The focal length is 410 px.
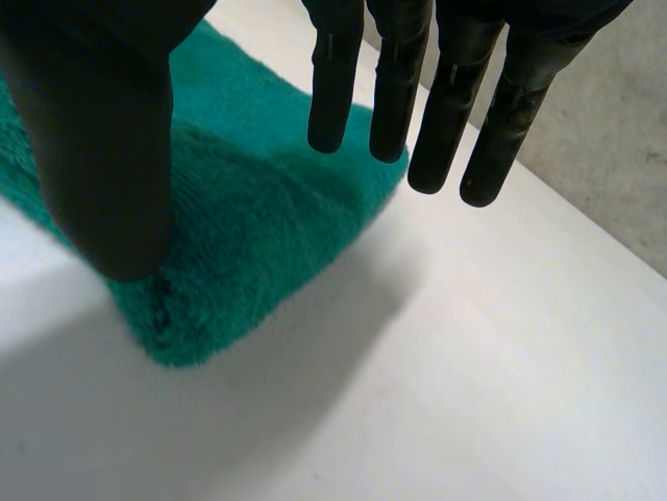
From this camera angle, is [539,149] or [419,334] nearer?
[419,334]

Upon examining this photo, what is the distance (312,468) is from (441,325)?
0.439 ft

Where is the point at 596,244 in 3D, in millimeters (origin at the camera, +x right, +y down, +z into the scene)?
(340, -3, 518)

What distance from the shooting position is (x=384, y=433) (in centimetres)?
20.6

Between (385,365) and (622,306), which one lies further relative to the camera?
(622,306)

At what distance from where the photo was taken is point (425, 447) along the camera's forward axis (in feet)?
0.694

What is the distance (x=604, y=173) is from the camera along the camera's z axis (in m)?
0.564

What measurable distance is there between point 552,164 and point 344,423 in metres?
0.543

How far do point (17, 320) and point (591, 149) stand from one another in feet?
2.133

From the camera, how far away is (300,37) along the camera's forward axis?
533mm

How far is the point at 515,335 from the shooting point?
0.300 m

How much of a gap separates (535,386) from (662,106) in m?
0.456

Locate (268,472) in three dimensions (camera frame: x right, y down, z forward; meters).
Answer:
(-0.026, 0.094, 0.171)

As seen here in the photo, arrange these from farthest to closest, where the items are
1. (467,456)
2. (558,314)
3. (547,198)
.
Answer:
1. (547,198)
2. (558,314)
3. (467,456)

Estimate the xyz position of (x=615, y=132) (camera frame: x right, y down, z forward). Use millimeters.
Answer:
(381, -153, 542)

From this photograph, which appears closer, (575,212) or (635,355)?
(635,355)

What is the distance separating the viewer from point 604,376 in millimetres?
311

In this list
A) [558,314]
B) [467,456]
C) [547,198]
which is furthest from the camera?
[547,198]

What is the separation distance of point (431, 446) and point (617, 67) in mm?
550

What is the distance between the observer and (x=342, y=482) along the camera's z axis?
0.596 feet

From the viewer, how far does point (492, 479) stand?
213mm

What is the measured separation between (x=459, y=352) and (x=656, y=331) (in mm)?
285

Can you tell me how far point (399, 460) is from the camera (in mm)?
200
